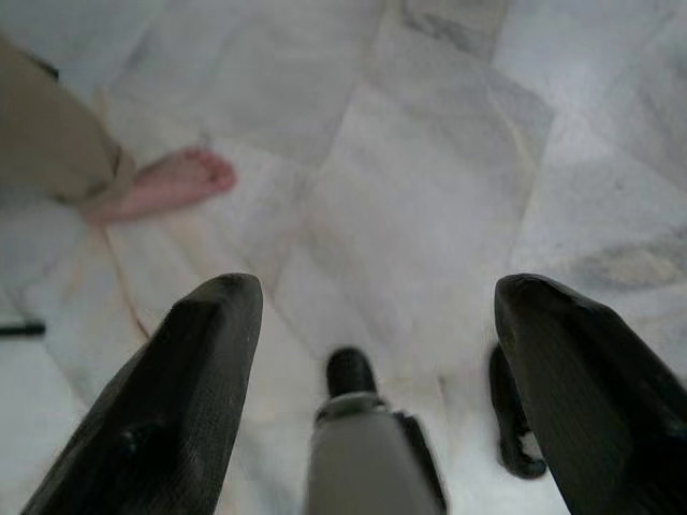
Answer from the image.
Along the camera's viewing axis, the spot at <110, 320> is 0.679 metres out.
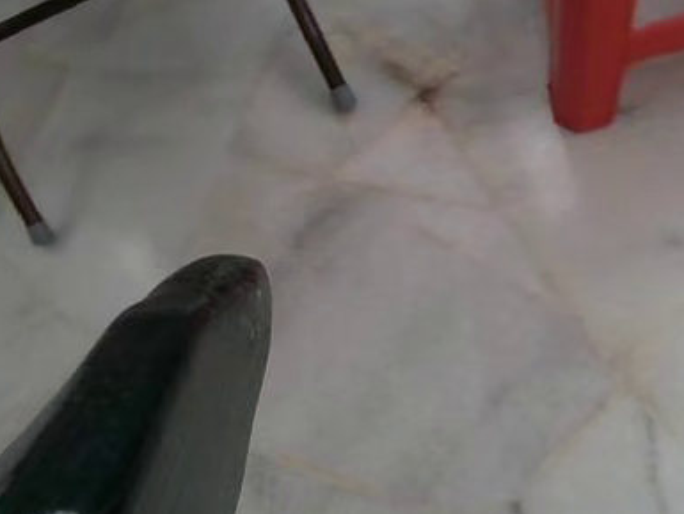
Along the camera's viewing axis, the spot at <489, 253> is 0.725 metres out.
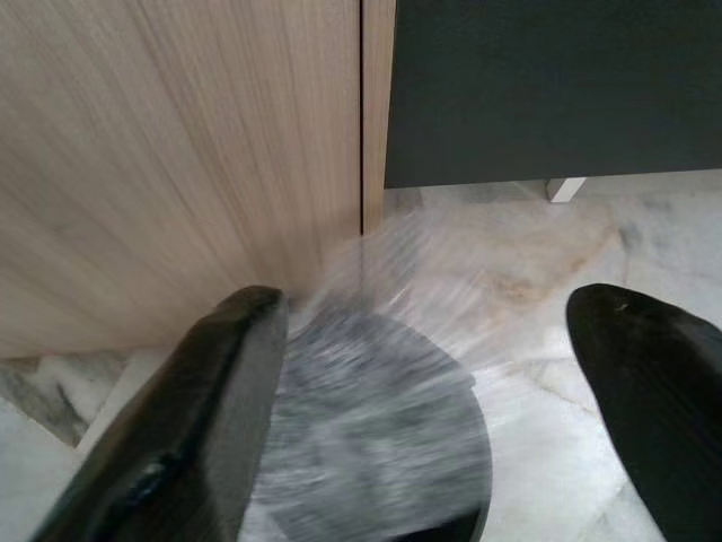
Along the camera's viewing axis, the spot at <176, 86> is 0.218 metres out.
